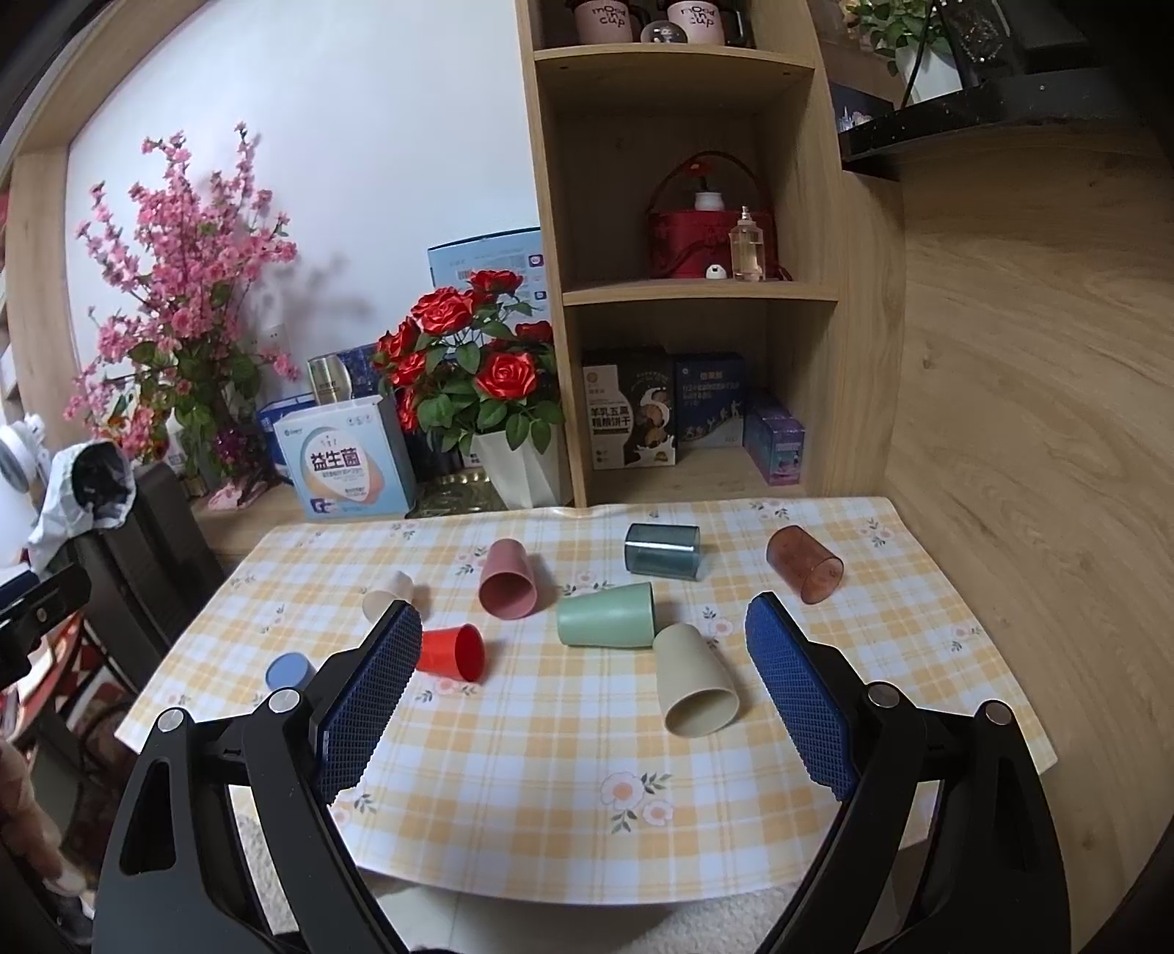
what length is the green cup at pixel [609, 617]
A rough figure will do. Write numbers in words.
Ten centimetres.
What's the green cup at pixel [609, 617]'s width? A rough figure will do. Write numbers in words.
Six centimetres.
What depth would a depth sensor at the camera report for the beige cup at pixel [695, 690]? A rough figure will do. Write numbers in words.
Thirty-five centimetres.
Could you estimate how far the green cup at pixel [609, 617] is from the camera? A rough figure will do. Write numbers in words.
Forty-six centimetres.
